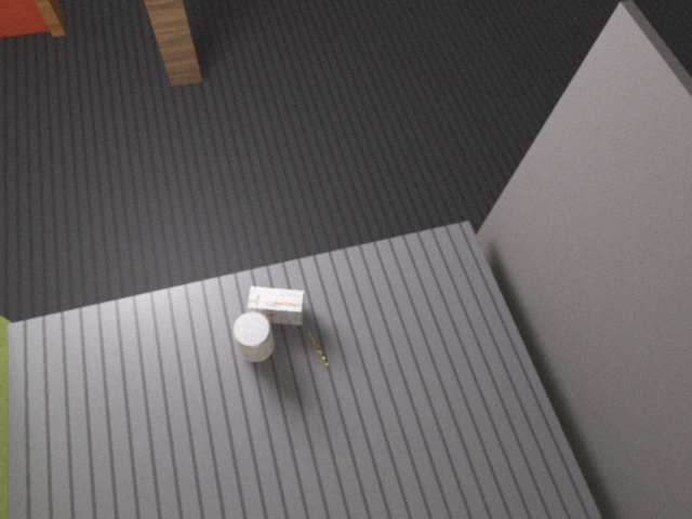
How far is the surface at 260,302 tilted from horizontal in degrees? 1
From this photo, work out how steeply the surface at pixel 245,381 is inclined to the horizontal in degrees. 0
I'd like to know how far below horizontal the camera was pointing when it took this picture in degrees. 63
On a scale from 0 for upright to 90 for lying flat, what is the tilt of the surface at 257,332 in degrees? 90
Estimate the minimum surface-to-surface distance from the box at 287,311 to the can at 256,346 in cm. 1.6
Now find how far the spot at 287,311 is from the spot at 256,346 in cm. 10.2
